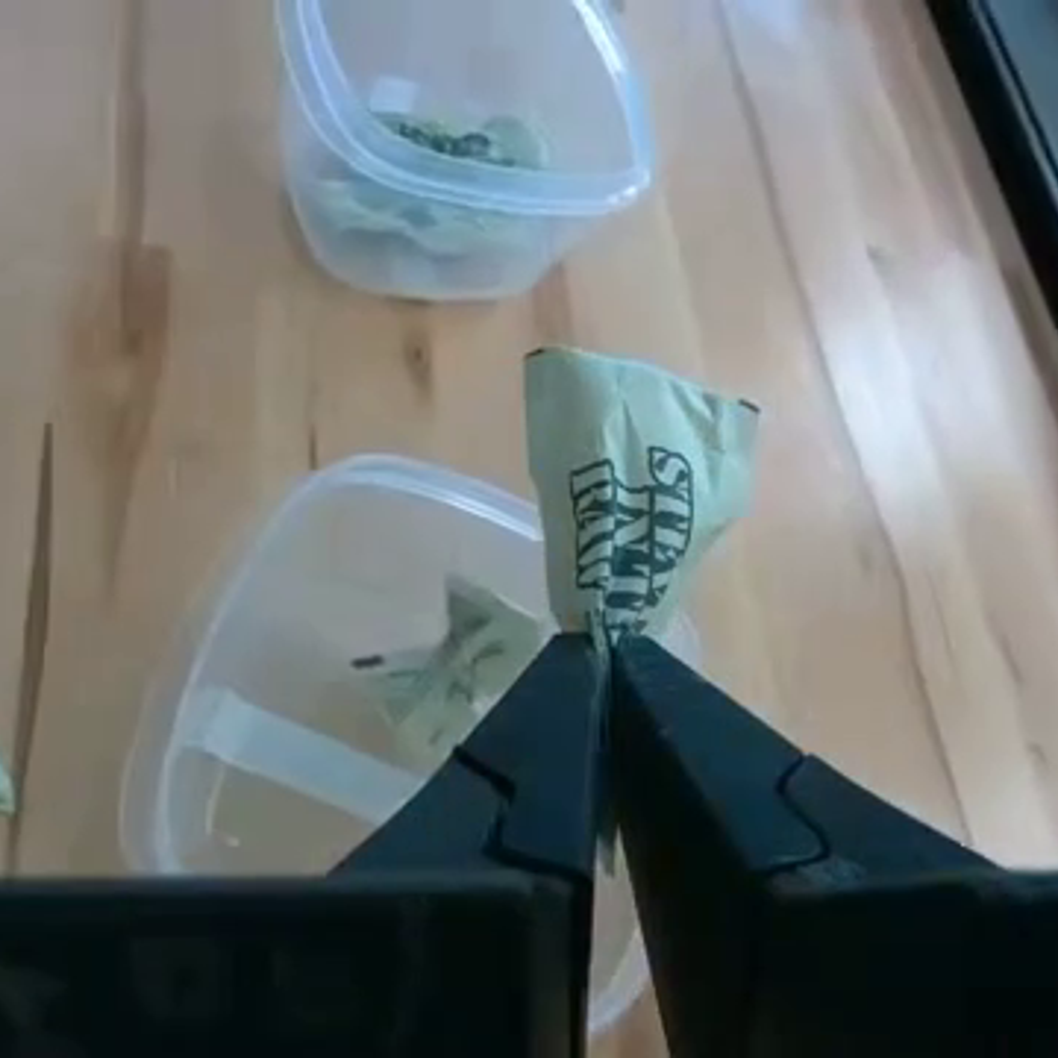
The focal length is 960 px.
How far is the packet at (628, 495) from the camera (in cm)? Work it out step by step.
Real span ~ 2.7 cm
Edges: (539, 495), (747, 495)
Span in pixels = 747 - 539 = 208 px
Distance = focal length * real span / span in pixels = 960 * 2.7 / 208 = 12.5 cm
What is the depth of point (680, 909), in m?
0.080
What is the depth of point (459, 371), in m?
0.249
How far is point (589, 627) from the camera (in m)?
0.110
